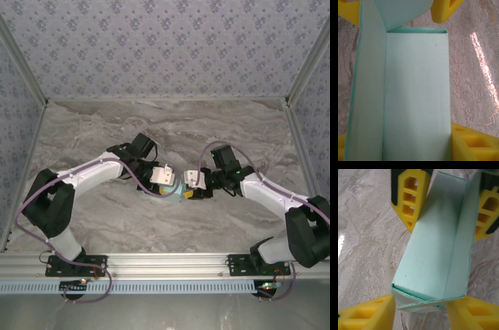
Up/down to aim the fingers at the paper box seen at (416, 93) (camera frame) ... up
